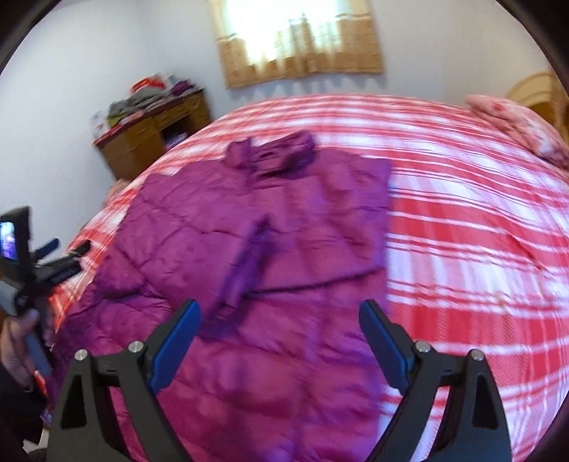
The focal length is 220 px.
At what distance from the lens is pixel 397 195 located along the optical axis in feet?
0.881

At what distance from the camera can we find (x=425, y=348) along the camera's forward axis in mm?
64

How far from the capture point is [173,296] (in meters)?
0.184

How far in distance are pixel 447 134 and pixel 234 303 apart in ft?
2.142

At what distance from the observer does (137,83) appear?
1412 mm

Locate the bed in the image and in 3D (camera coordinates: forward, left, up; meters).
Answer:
[462,220], at (0.209, -0.242, 0.029)

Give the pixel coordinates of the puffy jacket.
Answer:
(256,227)

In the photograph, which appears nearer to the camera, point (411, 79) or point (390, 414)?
point (390, 414)

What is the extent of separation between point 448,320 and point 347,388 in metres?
0.111

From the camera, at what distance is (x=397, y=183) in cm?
28.8

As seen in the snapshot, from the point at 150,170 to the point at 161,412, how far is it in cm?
72.8

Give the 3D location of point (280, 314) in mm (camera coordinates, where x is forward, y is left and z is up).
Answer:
(159, -2, -54)

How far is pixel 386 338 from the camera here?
0.075 meters

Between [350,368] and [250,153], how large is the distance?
14.07 inches

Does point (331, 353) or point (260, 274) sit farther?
point (260, 274)

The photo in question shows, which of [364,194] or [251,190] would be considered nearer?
[364,194]

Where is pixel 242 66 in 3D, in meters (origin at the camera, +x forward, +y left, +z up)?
(1.550, 0.338, 1.676)

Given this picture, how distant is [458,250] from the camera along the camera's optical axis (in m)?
0.183

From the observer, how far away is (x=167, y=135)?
1715 mm
